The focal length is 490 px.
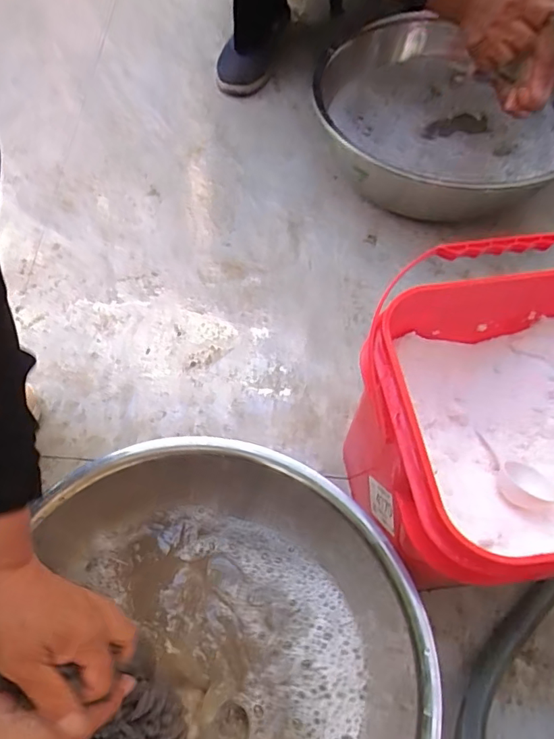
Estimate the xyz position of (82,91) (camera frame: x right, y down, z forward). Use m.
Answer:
(-0.370, -0.502, 0.973)

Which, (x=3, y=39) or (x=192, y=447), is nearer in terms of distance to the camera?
(x=192, y=447)

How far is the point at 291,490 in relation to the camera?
467mm

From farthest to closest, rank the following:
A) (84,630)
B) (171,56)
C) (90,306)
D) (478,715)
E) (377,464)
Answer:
(171,56)
(90,306)
(377,464)
(478,715)
(84,630)

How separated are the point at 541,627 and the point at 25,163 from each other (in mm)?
952

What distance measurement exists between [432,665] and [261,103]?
0.88 metres

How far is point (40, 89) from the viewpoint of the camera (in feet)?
3.17

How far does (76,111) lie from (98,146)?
13.8 centimetres

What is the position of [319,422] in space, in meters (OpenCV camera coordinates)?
(0.047, 0.072, 0.613)

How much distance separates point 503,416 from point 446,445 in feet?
0.21

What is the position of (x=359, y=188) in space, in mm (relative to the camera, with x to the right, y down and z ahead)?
(106, -241, 767)

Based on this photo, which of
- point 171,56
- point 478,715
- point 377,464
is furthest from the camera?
point 171,56

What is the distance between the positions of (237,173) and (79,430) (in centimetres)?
49.2

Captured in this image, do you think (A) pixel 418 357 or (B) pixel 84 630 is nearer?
(B) pixel 84 630

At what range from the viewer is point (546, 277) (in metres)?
0.44

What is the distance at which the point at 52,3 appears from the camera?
109.3 centimetres

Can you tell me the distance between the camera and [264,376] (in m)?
0.64

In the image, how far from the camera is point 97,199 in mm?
790

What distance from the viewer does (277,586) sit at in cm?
47.0

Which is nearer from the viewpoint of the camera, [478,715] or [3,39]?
[478,715]

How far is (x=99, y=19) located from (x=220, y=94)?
1.124 ft

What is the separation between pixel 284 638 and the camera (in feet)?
1.43

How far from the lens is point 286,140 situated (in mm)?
884
